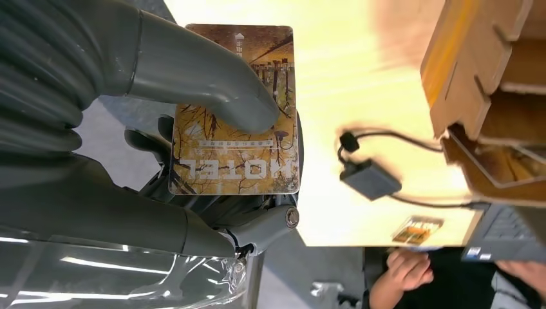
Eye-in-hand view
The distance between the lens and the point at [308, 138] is 358mm.
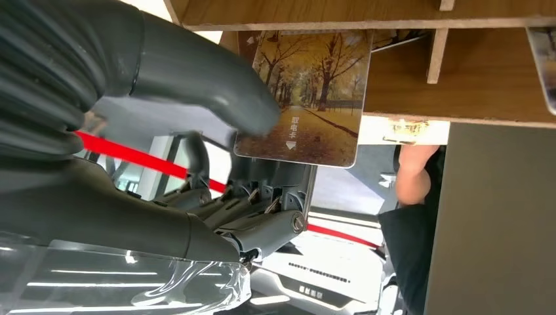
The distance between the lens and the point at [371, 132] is 479mm.
